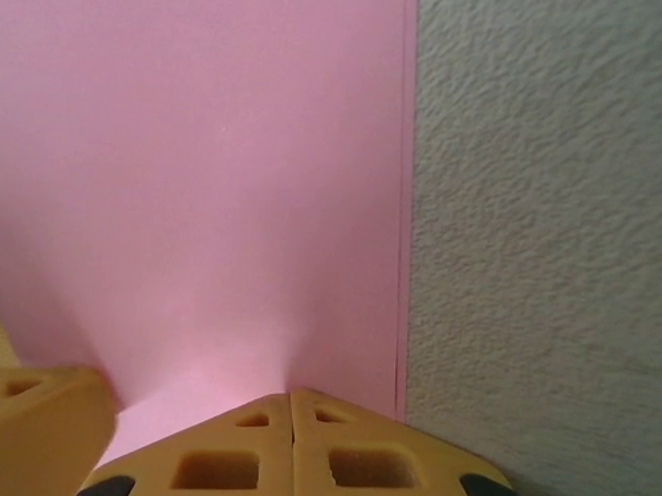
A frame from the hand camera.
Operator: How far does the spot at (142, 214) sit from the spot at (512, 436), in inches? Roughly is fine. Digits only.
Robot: 2
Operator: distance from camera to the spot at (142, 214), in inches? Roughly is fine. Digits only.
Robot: 3
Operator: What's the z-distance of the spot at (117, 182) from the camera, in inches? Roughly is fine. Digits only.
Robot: 3
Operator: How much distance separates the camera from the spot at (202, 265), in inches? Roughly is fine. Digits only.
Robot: 3
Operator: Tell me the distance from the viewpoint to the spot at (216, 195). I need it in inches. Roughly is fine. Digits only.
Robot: 3
